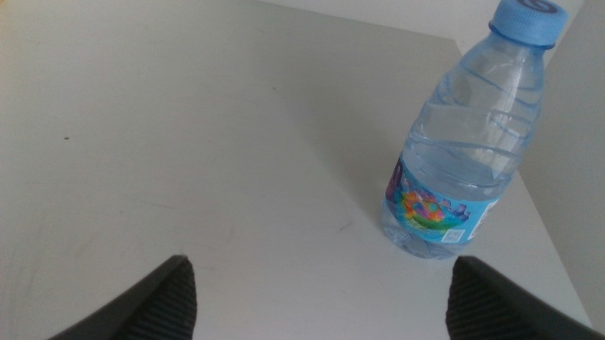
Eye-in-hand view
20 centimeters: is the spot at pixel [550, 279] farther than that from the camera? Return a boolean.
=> true
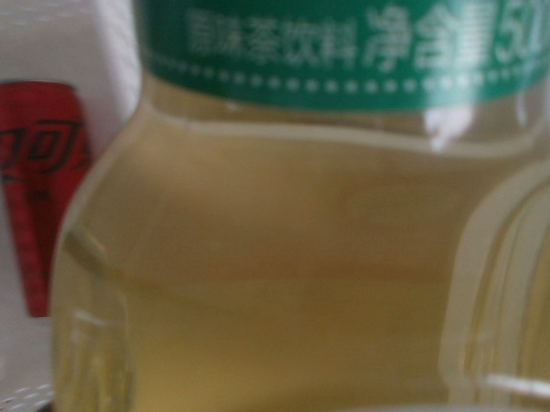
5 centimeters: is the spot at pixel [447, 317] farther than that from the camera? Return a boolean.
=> true
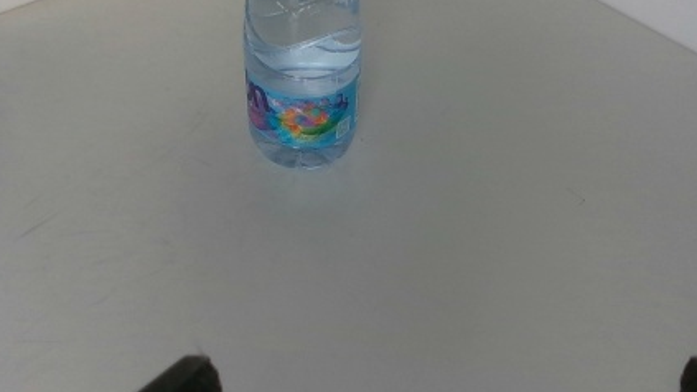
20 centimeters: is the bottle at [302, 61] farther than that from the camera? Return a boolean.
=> true
